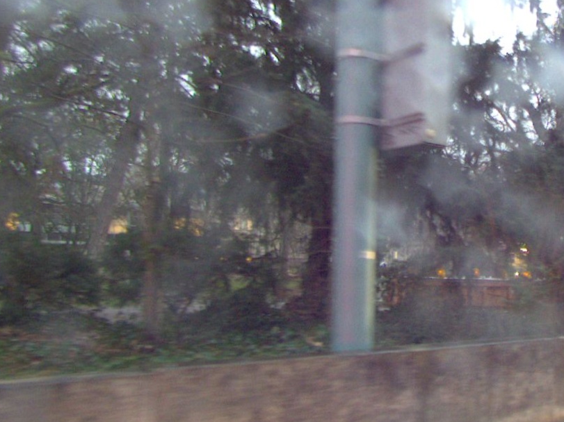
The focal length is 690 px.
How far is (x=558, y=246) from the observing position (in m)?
8.83

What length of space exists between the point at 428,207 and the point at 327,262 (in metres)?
2.78

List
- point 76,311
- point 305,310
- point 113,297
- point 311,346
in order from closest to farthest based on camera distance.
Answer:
1. point 311,346
2. point 305,310
3. point 113,297
4. point 76,311

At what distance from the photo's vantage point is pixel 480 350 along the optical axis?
886cm

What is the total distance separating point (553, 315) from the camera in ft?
31.6

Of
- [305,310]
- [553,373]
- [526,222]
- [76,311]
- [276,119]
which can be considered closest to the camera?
[553,373]

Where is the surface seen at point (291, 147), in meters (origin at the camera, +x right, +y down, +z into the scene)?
(0.16, -0.84, 9.74)

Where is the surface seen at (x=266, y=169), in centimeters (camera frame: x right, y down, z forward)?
(-23, -68, 1210)

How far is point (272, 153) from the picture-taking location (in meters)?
11.8

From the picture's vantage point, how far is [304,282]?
6834mm

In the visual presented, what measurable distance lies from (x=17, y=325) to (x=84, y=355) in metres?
4.05

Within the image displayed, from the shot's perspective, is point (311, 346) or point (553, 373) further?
point (311, 346)

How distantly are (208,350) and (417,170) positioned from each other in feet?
16.6

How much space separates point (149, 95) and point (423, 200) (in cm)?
598

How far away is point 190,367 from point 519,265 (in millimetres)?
4456

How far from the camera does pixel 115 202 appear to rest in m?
36.8

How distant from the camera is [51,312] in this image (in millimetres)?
14224

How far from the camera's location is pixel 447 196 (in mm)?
12230

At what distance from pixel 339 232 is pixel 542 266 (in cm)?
553

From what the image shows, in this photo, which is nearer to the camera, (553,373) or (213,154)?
(553,373)

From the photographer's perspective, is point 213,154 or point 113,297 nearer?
point 113,297

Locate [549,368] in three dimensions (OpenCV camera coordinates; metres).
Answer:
(2.46, 1.40, 5.99)

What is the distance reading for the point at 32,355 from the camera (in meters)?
9.63
